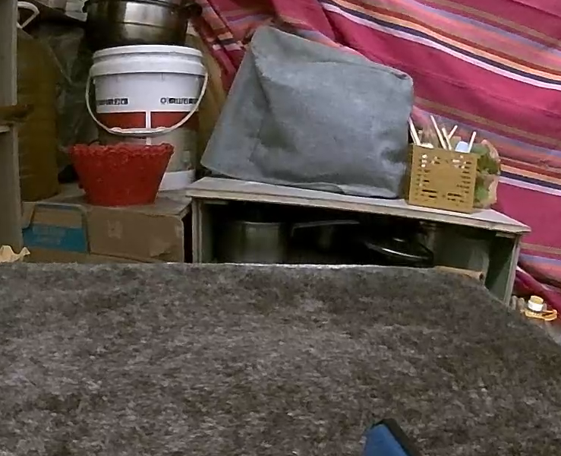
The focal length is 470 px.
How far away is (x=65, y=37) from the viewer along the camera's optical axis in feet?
3.701

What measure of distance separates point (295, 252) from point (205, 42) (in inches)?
26.51

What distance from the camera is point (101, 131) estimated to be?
3.617 ft

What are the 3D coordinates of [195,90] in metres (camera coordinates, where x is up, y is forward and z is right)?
(0.357, 1.160, -0.204)

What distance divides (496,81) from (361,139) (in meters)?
0.609

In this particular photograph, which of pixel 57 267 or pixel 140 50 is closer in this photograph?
pixel 57 267

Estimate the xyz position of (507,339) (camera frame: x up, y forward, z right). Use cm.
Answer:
(-11.0, 47.1, 25.9)

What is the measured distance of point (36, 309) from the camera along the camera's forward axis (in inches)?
17.22

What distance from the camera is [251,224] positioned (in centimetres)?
108.2

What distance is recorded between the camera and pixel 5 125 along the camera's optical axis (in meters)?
0.787

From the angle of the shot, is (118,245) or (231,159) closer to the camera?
(118,245)

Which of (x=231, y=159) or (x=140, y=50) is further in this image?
(x=231, y=159)

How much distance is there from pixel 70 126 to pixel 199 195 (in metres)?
0.464

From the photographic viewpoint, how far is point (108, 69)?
1.069 metres

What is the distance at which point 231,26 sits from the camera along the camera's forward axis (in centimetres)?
130.2

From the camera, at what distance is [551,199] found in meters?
1.369

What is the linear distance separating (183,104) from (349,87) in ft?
1.349

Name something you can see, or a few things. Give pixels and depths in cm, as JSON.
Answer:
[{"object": "shaggy grey-brown rug", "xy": [170, 390], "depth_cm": 33.5}]
